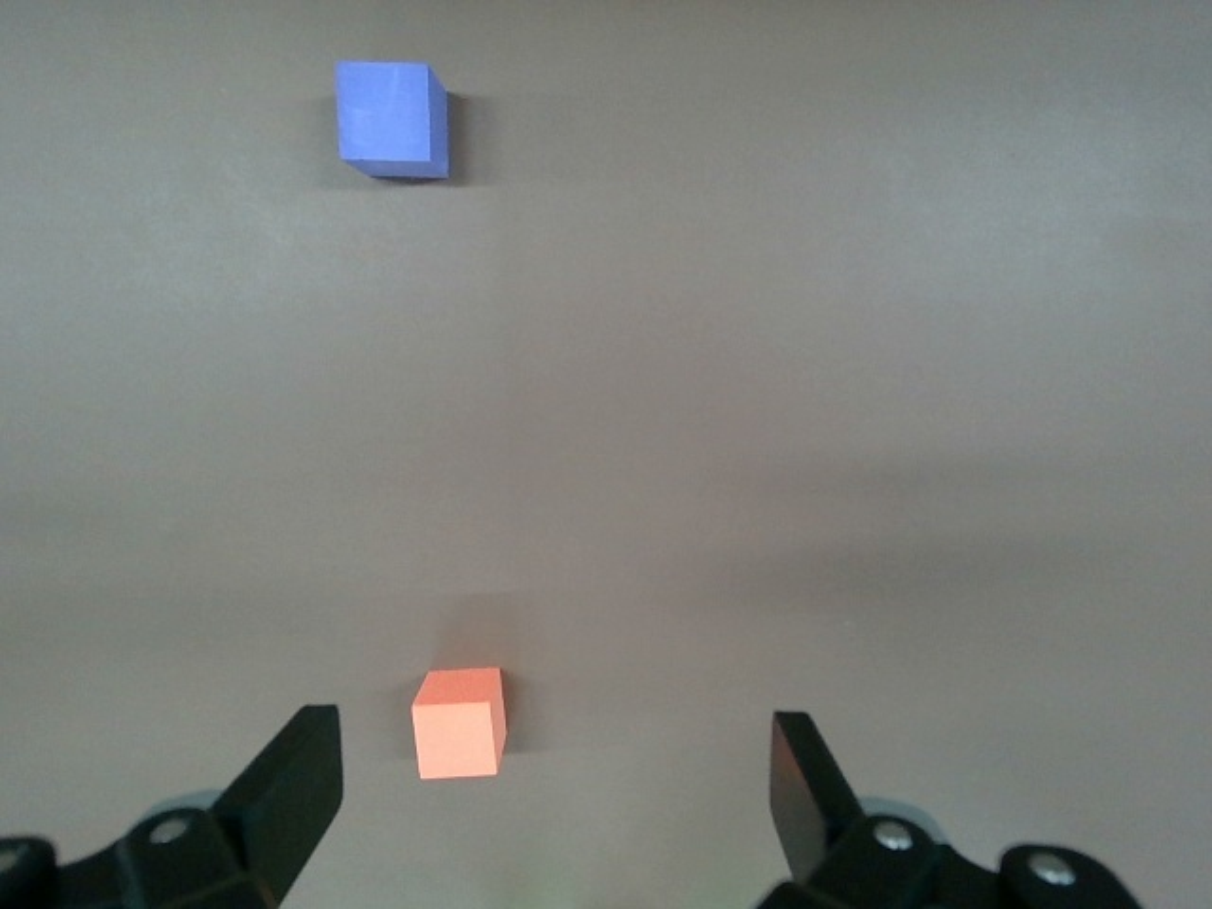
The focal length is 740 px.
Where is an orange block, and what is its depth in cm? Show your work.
Location: (461, 701)
Opposite edges: (455, 671), (462, 775)
Apparent span = √((462 - 455)² + (775 - 671)²) = 104 px
Physical span ≈ 7.9 cm
Distance = focal length × physical span / apparent span = 740 × 7.9 / 104 = 56.2 cm
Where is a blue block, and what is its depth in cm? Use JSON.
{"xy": [392, 131], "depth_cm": 47.7}
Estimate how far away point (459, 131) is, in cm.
53.4
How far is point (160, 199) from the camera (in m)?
0.536
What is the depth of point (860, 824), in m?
0.105
